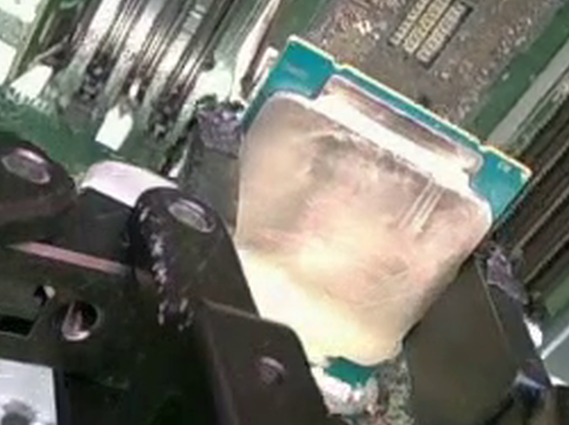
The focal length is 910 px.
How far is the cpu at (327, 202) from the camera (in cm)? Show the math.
Actual size ≈ 4.1 cm
Opposite edges: (241, 145), (448, 282)
Size in pixels = √((448 - 241)² + (282 - 145)²) = 248 px
Distance = focal length · actual size / size in pixels = 910 · 4.1 / 248 = 15.0 cm
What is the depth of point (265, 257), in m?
0.148
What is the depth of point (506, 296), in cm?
14.3
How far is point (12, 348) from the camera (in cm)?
10.2
